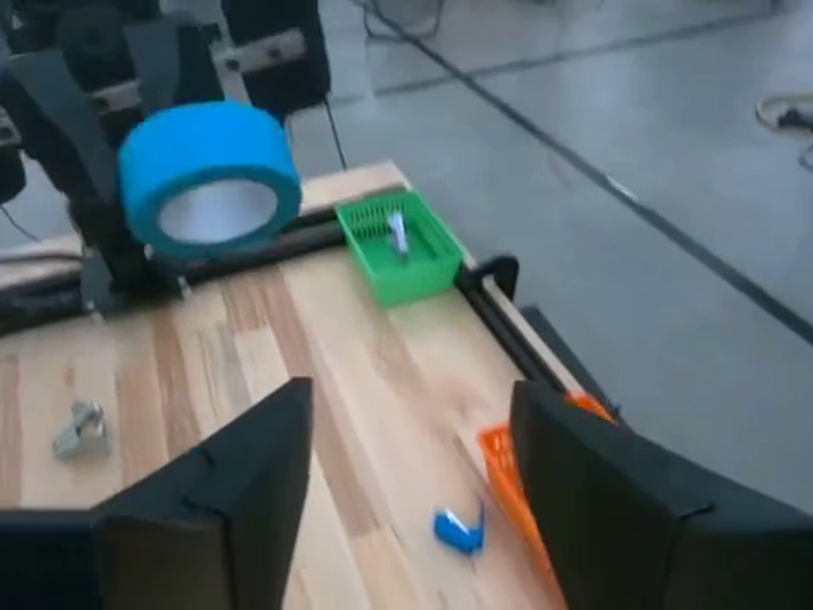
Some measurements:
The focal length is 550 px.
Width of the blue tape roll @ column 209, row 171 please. Something like 5.6 cm.
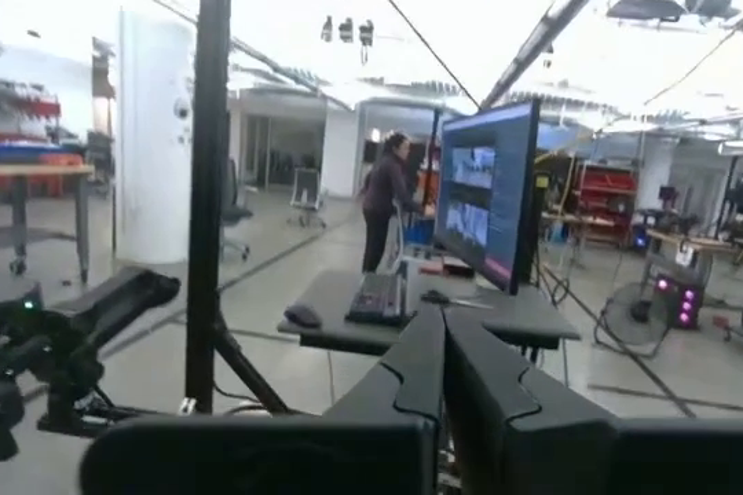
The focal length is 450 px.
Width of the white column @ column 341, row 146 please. Something like 45.3 cm.
